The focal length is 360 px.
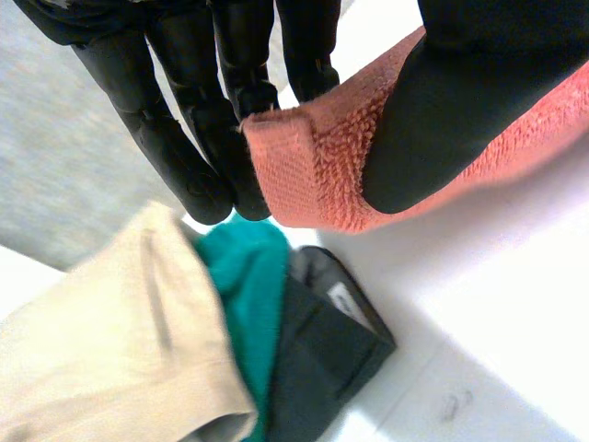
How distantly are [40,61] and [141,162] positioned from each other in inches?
8.27

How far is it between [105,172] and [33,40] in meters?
0.22

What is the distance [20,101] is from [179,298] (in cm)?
47.5

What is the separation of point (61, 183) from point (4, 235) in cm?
12.2

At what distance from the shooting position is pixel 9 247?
0.60m

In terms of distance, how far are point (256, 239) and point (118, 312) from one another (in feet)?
0.47

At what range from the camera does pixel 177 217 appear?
0.35 meters

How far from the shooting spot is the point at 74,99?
567mm

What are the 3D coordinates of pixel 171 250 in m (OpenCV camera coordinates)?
(-0.106, 0.022, 0.310)

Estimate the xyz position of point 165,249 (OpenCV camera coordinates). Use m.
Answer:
(-0.112, 0.022, 0.310)

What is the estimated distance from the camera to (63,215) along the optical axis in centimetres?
62.8

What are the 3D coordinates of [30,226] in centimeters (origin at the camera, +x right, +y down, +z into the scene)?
(-44.7, 0.5, 60.5)

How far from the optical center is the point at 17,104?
531 millimetres

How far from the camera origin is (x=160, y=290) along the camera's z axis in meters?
0.28

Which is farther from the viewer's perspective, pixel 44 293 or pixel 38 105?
pixel 38 105

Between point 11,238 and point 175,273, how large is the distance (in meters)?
0.49

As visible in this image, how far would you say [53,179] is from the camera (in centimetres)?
59.6

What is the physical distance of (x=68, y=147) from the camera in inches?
23.26

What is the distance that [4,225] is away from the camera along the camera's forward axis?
1.914 feet

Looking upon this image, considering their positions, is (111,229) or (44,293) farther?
(111,229)
